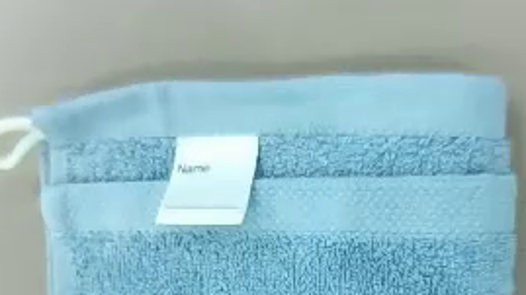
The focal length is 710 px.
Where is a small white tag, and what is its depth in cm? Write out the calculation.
Pixel: (214, 167)
Edge pixels: (207, 137), (207, 223)
Size in the image = 223 - 137 = 86 px
True size ≈ 2.9 cm
Distance from the camera = focal length × true size / size in the image = 710 × 2.9 / 86 = 23.9 cm
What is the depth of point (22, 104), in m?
0.269
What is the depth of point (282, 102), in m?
0.223
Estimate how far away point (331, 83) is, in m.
0.217
